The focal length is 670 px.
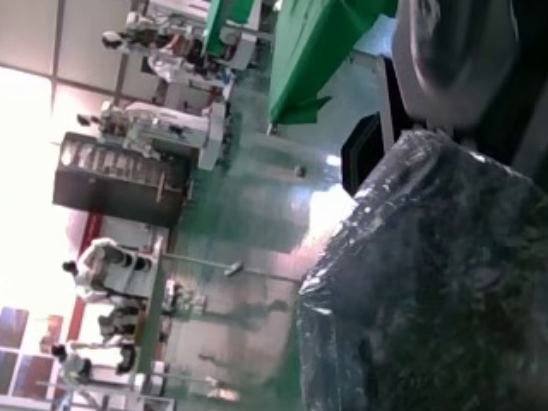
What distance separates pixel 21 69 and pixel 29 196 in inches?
60.04

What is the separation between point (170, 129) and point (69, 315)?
9.328ft

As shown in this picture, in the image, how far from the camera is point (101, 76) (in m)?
8.149

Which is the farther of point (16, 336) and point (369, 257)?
point (16, 336)

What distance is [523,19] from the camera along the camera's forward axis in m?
0.225

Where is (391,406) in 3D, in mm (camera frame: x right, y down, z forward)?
(34, 58, 191)

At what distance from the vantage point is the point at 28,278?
8.027 metres

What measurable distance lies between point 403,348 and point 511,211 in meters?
0.052

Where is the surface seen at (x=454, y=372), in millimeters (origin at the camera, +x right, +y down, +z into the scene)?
(54, 49, 195)

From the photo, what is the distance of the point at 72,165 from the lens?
7.952 meters

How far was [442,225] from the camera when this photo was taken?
0.198 metres

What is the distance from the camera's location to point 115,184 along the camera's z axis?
26.378 feet

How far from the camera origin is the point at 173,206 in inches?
320.99

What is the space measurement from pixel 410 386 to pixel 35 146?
9007 mm

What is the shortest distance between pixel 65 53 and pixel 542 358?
832.6 cm

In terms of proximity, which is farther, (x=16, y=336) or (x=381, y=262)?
(x=16, y=336)

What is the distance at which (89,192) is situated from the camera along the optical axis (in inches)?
319.95

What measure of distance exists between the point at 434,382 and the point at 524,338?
3.1 cm

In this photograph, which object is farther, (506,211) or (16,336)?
(16,336)

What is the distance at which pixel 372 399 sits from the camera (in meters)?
0.190

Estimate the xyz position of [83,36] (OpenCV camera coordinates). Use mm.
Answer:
(-2148, -1900, 7774)
